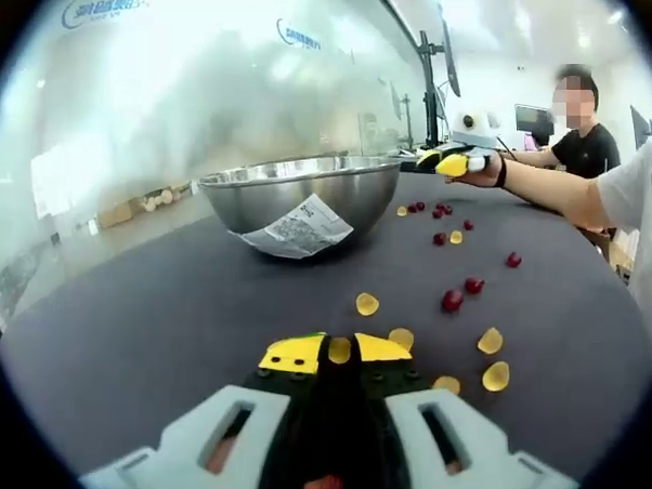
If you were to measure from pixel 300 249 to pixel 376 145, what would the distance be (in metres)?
1.34

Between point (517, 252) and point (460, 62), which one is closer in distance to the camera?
point (517, 252)

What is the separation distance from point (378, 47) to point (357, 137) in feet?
2.68

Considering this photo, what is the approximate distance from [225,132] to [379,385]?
0.58m

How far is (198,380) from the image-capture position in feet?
0.33

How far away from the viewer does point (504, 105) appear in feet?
7.48

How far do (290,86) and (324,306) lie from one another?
28.48 inches

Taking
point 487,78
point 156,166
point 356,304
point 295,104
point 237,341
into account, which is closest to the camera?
point 237,341

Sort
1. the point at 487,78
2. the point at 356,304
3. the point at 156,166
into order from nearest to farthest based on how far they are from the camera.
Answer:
the point at 356,304
the point at 156,166
the point at 487,78

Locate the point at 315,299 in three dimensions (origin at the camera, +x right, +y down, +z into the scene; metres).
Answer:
(-0.008, 0.041, 0.169)

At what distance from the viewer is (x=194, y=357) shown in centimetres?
11.5

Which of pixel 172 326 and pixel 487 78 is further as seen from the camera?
pixel 487 78

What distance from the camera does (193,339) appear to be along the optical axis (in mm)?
130

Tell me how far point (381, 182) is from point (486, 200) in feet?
1.21

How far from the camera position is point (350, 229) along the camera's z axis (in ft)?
0.59

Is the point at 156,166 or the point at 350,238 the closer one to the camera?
the point at 350,238

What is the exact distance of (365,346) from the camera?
0.308 ft

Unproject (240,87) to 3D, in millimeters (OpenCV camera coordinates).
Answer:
(-227, -408, 464)

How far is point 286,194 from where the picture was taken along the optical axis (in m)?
0.14

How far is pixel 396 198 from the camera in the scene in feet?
1.41

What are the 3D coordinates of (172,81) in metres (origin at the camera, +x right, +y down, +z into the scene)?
(-0.330, -0.339, 0.308)

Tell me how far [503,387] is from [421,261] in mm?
144

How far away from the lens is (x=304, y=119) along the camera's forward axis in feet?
2.34
